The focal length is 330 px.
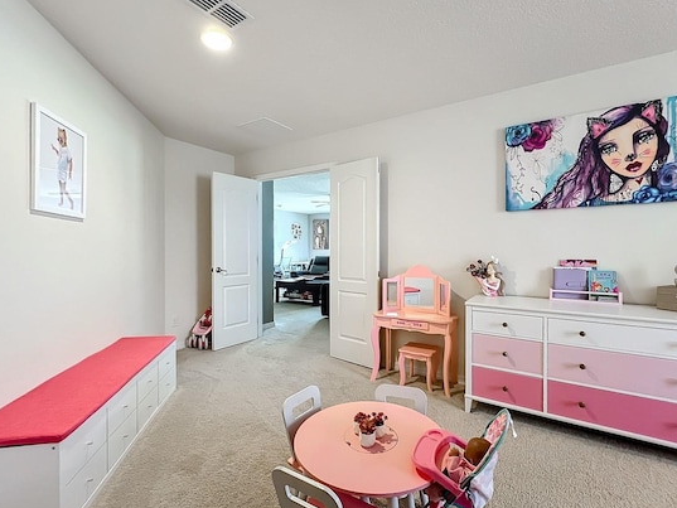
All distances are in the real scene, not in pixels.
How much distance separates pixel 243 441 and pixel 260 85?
2.69m

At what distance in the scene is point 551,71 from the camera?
7.99 feet

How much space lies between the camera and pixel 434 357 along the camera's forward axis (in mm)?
2972

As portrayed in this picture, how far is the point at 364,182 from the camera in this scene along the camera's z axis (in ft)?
11.4

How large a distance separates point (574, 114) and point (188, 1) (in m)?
2.76

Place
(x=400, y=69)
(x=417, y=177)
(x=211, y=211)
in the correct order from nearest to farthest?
(x=400, y=69)
(x=417, y=177)
(x=211, y=211)

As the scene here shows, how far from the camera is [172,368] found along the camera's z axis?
288 cm

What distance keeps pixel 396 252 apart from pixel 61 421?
2779 millimetres

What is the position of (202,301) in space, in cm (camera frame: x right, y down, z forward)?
(-184, 65, 448)

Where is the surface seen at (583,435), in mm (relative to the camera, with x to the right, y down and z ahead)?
(1654, 1224, 2171)

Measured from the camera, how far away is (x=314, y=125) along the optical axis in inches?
143

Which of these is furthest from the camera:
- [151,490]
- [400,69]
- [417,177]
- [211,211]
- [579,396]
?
[211,211]

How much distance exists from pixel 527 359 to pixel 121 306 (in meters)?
3.31

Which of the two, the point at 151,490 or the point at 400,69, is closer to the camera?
the point at 151,490

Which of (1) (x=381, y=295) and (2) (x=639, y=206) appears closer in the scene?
(2) (x=639, y=206)

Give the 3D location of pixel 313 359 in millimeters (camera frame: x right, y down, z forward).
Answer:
(-282, 1202, 3733)

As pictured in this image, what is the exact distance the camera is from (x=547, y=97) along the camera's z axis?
2591 mm

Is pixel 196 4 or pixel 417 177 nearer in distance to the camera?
pixel 196 4

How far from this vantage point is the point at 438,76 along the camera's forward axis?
100 inches

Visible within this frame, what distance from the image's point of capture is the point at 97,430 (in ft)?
5.69

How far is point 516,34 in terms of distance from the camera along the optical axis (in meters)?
2.02

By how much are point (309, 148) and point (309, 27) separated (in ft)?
6.89

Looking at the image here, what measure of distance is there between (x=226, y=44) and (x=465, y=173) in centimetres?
219
